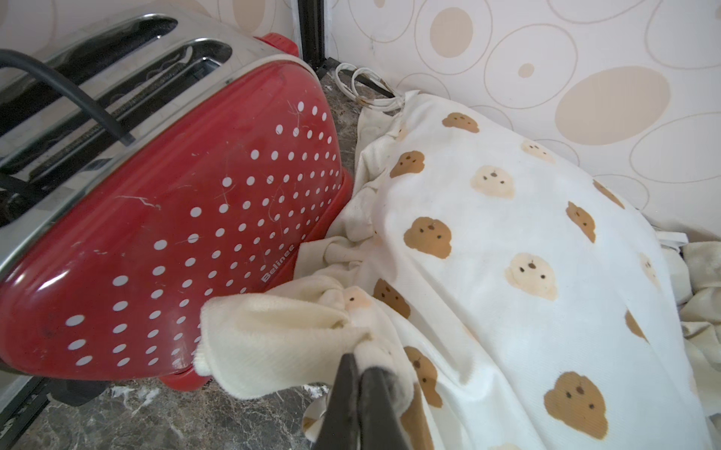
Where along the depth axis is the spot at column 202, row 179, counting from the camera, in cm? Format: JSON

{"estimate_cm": 14.2}

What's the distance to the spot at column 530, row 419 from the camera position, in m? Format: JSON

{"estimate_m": 0.168}

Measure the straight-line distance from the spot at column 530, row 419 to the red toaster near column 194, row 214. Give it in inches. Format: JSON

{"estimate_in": 9.7}

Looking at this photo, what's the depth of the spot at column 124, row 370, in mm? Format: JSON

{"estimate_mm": 164}

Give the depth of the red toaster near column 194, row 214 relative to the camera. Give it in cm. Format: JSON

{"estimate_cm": 14.7}

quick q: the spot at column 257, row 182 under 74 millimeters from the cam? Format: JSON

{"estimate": false}

